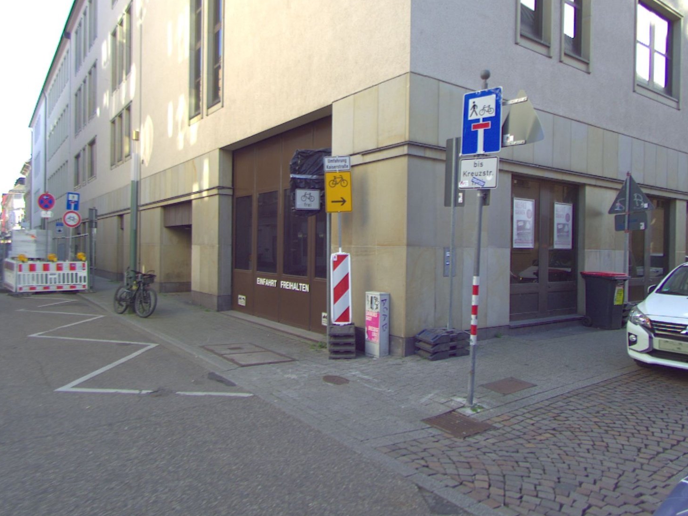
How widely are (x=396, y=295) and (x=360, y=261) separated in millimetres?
944

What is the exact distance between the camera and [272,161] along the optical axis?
34.9 feet

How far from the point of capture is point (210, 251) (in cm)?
1237

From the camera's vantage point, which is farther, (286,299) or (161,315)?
(161,315)

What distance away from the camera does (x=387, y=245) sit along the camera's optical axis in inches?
279

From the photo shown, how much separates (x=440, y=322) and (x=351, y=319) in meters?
1.35

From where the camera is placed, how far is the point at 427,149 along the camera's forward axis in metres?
6.90

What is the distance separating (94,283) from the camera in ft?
64.6

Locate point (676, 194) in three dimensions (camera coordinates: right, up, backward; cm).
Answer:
(830, 152, -1206)

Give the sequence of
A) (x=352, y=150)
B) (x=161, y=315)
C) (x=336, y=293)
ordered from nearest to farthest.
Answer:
1. (x=336, y=293)
2. (x=352, y=150)
3. (x=161, y=315)

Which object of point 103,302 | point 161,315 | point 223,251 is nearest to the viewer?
point 161,315

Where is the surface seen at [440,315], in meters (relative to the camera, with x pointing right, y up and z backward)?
(1.46, -0.85, -7.17)

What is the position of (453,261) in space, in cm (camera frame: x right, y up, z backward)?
(170, -6, -732)

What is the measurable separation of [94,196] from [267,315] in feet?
61.9

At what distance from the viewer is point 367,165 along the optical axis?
744 centimetres

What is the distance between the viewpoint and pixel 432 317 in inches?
280

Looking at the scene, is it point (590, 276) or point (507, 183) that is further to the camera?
point (590, 276)

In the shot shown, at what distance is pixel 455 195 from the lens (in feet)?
22.0

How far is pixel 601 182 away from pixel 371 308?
19.6 feet

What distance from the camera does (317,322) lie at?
928 centimetres

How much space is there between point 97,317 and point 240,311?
332cm

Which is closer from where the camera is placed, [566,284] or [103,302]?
[566,284]

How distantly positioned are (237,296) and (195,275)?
5.88 ft
